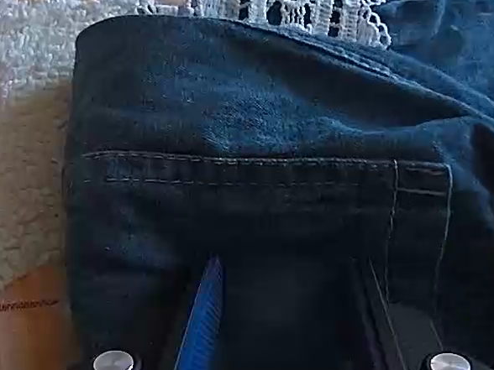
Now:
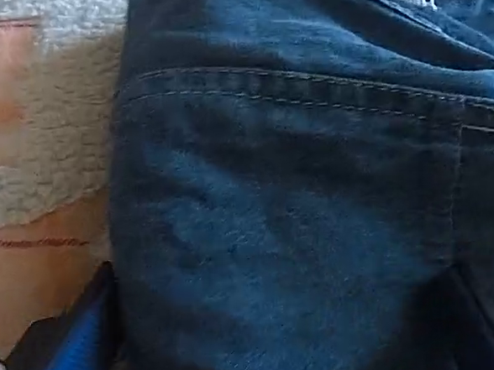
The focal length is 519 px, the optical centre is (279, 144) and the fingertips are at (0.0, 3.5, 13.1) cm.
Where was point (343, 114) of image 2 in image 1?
[273, 192]
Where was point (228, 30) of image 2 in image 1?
[163, 108]
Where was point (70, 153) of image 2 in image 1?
[35, 215]
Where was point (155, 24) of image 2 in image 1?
[95, 97]
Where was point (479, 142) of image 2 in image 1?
[414, 204]
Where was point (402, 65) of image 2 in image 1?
[332, 135]
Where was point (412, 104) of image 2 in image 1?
[342, 174]
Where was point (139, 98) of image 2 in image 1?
[83, 181]
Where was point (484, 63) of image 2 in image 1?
[432, 106]
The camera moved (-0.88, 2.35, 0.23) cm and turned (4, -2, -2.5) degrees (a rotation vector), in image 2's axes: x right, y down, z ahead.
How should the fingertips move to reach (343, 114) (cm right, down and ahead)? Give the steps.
Match in image 1: (273, 192)
Lens distortion: small
Corrected for the turn = (273, 192) rotated by (-4, 2, 2.5) degrees = (288, 229)
Shift in y = 229 - 114 = 115 px
Pixels from centre = 229 - 144 = 85 px
Depth = (focal length × move down - pixels from centre × move ahead) / shift = (519 × 2.35 - 85 × 0.23) / 115 = (1219.65 - 19.55) / 115 = 1200.1 / 115 = 10.4 cm
Right of the camera = (x - centre x) × depth / focal length = (343 - 279) × 10.4 / 519 = 1.3 cm
Down from the camera = (y - centre y) × depth / focal length = (114 - 144) × 10.4 / 519 = -0.6 cm
Offset = (right, down, depth) - fingertips = (1.3, -0.6, 10.4) - (0.0, 3.5, 13.1) = (1.3, -4.1, -2.7) cm
Between the fingers? no
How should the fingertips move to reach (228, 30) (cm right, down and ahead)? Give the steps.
Match in image 1: (163, 108)
Lens distortion: small
Corrected for the turn = (163, 108) rotated by (-4, 2, 2.5) degrees = (183, 140)
Shift in y = 140 - 30 = 110 px
Pixels from centre = 140 - 144 = -4 px
Depth = (focal length × move down - pixels from centre × move ahead) / shift = (519 × 2.35 - (-4) × 0.23) / 110 = (1219.65 - (-0.92)) / 110 = 1220.57 / 110 = 11.1 cm
Right of the camera = (x - centre x) × depth / focal length = (228 - 279) × 11.1 / 519 = -1.1 cm
Down from the camera = (y - centre y) × depth / focal length = (30 - 144) × 11.1 / 519 = -2.4 cm
Offset = (right, down, depth) - fingertips = (-1.1, -2.4, 11.1) - (0.0, 3.5, 13.1) = (-1.1, -5.9, -2.0) cm
Between the fingers? no
